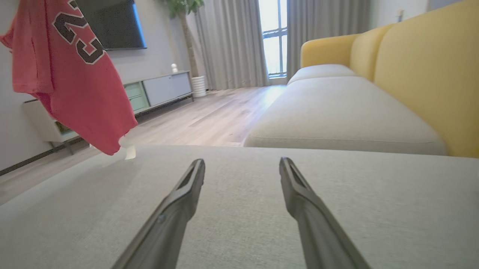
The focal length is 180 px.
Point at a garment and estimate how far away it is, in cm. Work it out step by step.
Position in the image: (71, 75)
Endpoints: (40, 101), (110, 59)
Apparent size = √((110 - 40)² + (101 - 59)²) = 82 px
Real size ≈ 14.8 cm
Depth = focal length × real size / apparent size = 180 × 14.8 / 82 = 32.5 cm
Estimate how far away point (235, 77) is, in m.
3.827
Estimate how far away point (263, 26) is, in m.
3.361
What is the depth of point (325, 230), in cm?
6.8
